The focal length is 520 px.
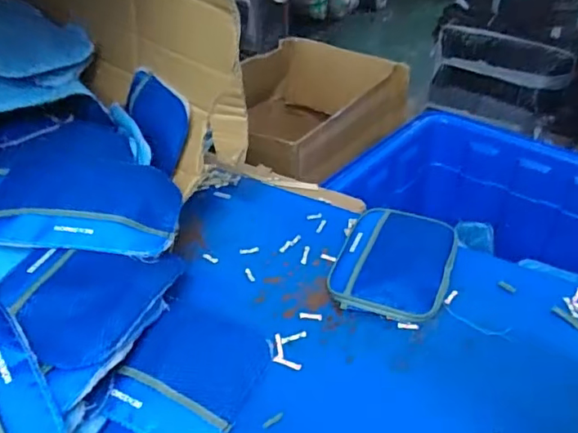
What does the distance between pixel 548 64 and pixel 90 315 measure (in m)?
2.107

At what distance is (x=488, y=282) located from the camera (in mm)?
616

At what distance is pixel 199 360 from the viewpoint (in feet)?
1.734

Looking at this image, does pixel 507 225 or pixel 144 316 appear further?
pixel 507 225

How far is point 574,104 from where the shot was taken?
2087 millimetres

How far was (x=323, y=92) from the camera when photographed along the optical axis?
1.707m

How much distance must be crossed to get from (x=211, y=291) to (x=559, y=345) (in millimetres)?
390

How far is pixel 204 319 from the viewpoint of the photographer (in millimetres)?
579

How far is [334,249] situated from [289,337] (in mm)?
157

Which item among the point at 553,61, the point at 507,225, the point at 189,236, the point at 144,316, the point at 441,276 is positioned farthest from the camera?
the point at 553,61

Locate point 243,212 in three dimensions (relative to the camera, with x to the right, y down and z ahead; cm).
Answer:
(-6.7, -0.5, 76.9)

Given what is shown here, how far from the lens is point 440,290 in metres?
0.599

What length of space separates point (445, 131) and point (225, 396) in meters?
1.060

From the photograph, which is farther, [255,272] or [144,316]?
[255,272]

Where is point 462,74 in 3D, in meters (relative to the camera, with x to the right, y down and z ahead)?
(0.759, -0.622, 2.230)

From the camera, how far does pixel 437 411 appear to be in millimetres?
482

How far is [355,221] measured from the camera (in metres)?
0.721

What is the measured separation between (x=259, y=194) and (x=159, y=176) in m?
0.173

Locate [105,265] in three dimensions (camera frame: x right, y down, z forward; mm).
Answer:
(-189, 51, 553)

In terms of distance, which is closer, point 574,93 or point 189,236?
point 189,236

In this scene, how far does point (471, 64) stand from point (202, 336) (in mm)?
2006

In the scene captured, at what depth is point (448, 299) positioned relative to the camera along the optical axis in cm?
59.3

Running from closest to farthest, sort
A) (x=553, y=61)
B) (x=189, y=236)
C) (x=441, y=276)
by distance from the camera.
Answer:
1. (x=441, y=276)
2. (x=189, y=236)
3. (x=553, y=61)
